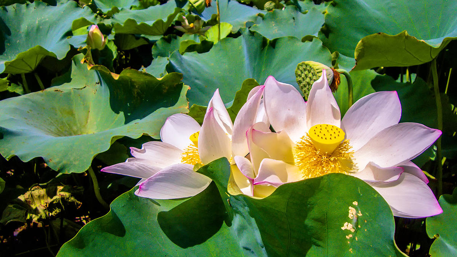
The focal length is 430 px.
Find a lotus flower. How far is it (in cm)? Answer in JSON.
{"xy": [338, 146], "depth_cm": 50.2}
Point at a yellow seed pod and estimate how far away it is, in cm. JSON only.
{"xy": [326, 137], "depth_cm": 48.4}
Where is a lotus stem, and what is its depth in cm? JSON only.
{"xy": [439, 127], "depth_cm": 65.4}
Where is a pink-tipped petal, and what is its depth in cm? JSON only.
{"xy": [397, 144], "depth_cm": 45.9}
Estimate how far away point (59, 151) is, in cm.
79.2
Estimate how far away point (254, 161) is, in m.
0.46
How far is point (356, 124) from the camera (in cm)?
50.8
